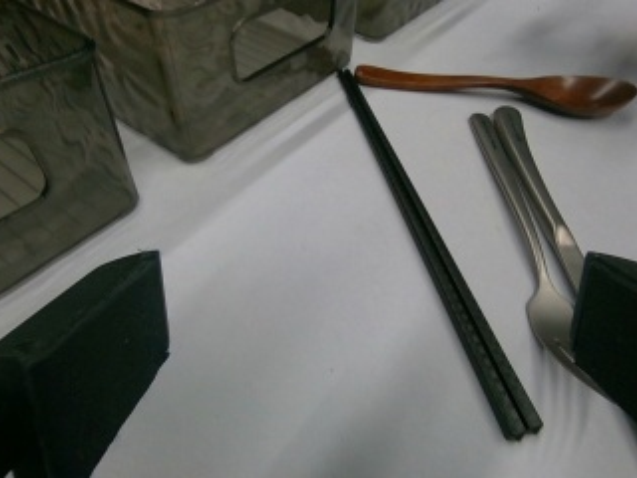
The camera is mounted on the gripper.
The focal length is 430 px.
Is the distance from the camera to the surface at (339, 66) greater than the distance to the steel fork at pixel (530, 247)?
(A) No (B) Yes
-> (B)
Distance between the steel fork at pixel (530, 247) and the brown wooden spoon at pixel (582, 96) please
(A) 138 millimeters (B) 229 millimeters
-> (A)
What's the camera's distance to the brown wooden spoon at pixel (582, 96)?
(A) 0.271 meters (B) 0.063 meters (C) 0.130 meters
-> (A)
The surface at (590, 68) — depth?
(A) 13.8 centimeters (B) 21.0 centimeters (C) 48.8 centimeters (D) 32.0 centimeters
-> (D)
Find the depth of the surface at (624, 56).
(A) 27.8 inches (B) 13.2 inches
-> (B)
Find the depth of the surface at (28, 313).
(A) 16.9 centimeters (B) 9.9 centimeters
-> (A)
